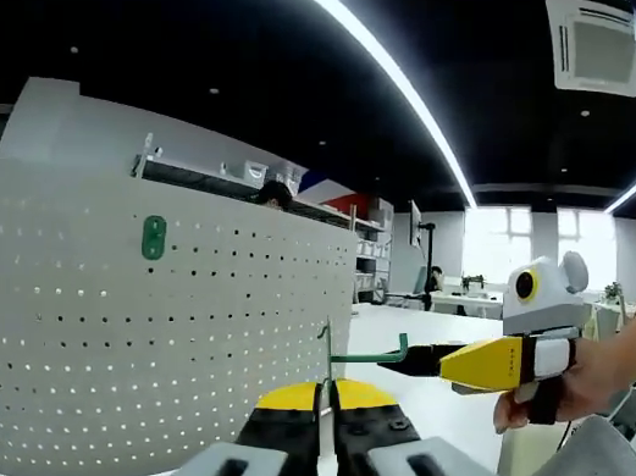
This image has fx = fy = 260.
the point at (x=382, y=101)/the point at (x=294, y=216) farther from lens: the point at (x=382, y=101)
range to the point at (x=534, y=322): 0.5ft
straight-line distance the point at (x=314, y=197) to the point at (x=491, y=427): 13.2ft
